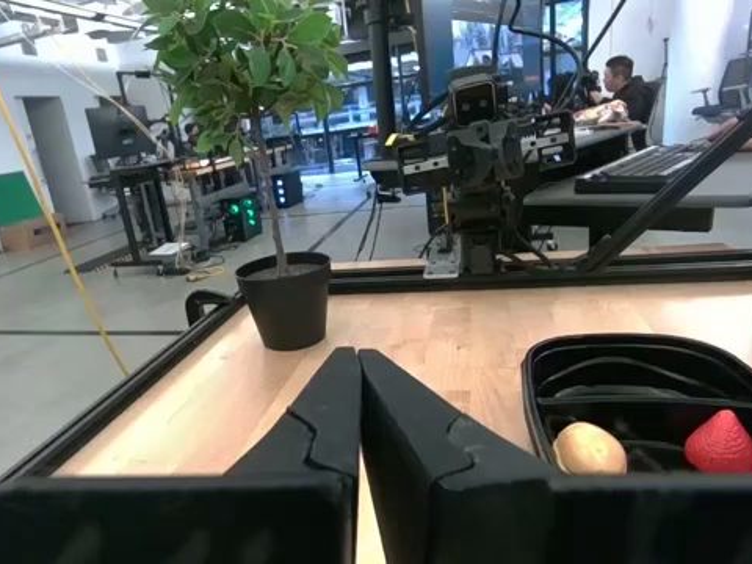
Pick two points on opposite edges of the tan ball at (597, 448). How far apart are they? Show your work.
Real span ≈ 4.5 cm
Opposite edges: (552, 448), (624, 448)
Apparent span = 624 - 552 = 72 px
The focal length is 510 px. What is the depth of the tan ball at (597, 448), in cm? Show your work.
Distance from the camera = focal length × real span / apparent span = 510 × 4.5 / 72 = 31.9 cm
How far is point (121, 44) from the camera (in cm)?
595.2
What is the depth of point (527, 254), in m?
0.79
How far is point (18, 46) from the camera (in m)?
5.76
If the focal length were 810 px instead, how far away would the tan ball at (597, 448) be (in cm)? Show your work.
Distance from the camera = focal length × real span / apparent span = 810 × 4.5 / 72 = 50.6 cm
